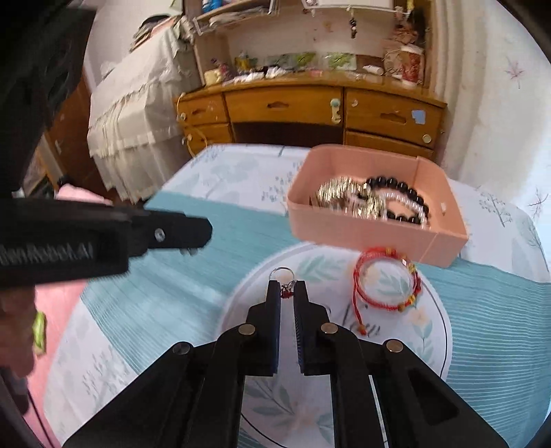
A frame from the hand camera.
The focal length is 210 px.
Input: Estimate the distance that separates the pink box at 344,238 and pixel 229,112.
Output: ~106.0 cm
